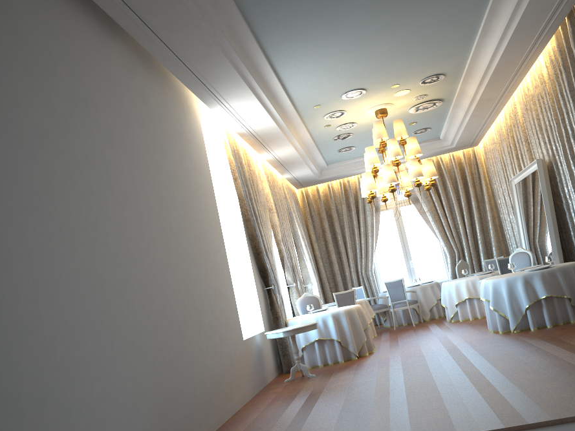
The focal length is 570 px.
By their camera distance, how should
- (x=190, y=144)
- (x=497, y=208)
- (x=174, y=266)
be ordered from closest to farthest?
(x=174, y=266) < (x=190, y=144) < (x=497, y=208)

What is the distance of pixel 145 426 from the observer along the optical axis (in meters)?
4.56

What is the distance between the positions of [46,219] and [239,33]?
359 centimetres

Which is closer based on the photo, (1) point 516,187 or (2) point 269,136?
(2) point 269,136

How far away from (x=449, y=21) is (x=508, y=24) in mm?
773

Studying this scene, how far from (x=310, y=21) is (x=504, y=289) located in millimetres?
4984

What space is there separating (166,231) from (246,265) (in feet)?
11.6

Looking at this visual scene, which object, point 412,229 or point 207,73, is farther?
point 412,229

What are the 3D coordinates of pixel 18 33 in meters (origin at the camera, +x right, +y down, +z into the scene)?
(-1.91, -1.29, 4.08)

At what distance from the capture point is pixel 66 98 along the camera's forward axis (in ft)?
15.0

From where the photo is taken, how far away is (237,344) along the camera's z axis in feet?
24.9

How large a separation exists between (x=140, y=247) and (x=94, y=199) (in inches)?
31.2

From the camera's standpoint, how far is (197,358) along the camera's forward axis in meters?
6.04

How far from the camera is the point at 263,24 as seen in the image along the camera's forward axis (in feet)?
21.7

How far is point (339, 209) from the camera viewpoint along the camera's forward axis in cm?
1589

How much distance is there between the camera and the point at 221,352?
687 centimetres

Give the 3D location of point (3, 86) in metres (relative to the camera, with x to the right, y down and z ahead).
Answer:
(-1.85, -0.84, 3.75)

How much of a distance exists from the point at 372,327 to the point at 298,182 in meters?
4.45

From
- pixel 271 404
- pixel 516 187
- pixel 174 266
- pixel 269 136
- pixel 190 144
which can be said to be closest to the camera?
pixel 174 266

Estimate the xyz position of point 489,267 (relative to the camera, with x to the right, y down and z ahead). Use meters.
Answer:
(4.27, 1.09, 12.10)

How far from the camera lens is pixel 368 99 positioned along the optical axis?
10.2 meters

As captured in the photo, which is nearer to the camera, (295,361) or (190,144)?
(190,144)

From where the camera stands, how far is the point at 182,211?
21.8 ft
